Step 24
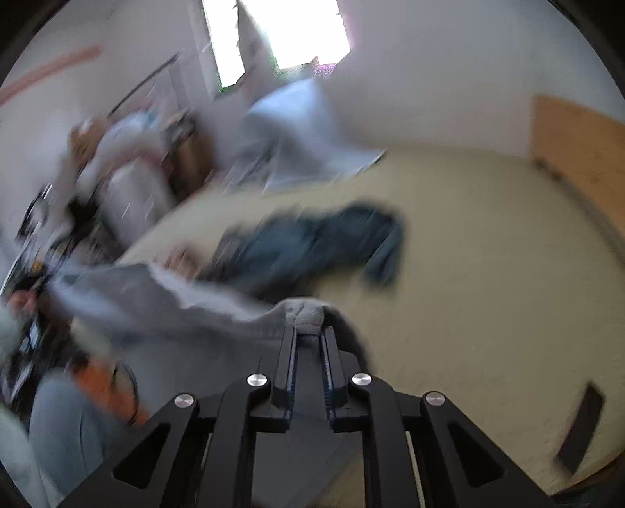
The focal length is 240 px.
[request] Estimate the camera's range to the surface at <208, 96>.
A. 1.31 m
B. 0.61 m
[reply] A. 1.31 m
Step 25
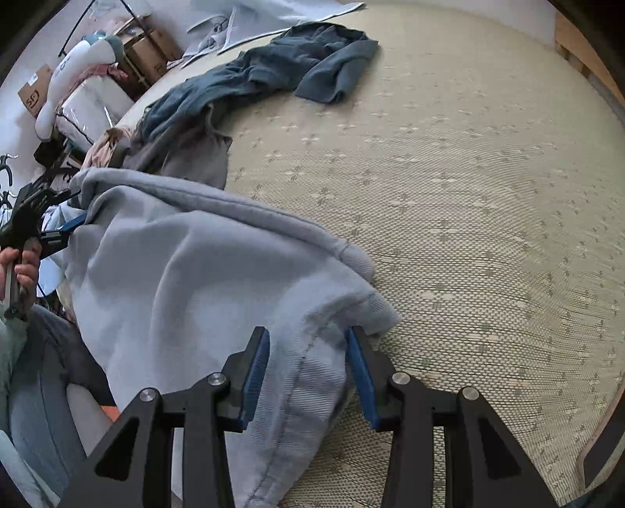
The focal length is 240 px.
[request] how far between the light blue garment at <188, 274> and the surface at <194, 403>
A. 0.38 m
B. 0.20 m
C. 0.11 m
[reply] C. 0.11 m
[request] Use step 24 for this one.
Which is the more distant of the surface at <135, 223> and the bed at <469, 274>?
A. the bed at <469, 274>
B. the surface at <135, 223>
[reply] B. the surface at <135, 223>
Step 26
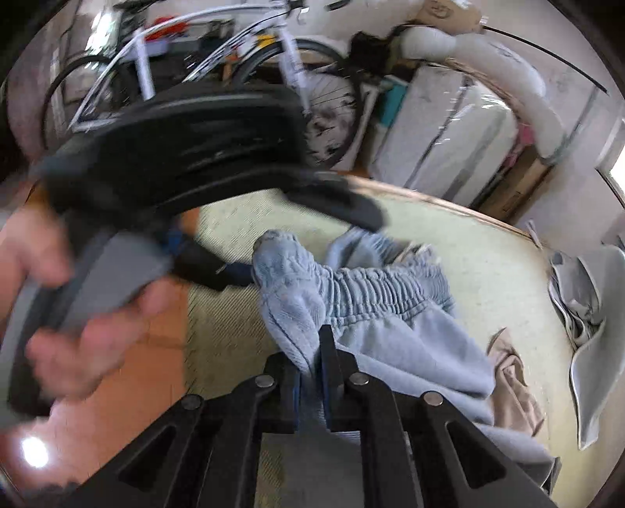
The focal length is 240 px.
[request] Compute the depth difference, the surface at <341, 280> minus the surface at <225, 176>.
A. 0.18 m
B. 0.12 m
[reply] B. 0.12 m
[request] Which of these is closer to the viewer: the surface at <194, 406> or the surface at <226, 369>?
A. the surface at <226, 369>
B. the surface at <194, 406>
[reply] B. the surface at <194, 406>
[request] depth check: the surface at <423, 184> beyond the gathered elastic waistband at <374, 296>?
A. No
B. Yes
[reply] B. Yes
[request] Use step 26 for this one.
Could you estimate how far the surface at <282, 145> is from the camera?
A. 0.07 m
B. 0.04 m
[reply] A. 0.07 m
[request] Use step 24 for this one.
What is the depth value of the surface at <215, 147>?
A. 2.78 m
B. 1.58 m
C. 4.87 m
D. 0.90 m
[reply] B. 1.58 m
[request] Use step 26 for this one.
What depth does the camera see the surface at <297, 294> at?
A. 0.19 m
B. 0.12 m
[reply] B. 0.12 m
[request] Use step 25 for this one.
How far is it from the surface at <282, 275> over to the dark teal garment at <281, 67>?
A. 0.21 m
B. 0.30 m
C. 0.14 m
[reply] B. 0.30 m
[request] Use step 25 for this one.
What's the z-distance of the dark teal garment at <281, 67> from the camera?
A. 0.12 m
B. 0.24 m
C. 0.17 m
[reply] B. 0.24 m
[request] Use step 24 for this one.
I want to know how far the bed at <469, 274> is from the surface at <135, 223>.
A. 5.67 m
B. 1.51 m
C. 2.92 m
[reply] B. 1.51 m
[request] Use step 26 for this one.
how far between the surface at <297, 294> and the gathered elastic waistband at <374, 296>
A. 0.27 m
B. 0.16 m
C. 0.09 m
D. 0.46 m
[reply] C. 0.09 m
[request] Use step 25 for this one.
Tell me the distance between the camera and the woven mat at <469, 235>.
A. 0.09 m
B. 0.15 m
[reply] B. 0.15 m
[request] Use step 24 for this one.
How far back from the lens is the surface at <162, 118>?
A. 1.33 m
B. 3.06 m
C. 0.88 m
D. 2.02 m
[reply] A. 1.33 m
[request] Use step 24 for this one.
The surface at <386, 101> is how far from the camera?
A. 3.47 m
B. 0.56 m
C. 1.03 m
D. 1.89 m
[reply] C. 1.03 m
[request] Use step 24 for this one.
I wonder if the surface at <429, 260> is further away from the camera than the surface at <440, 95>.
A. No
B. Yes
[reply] A. No
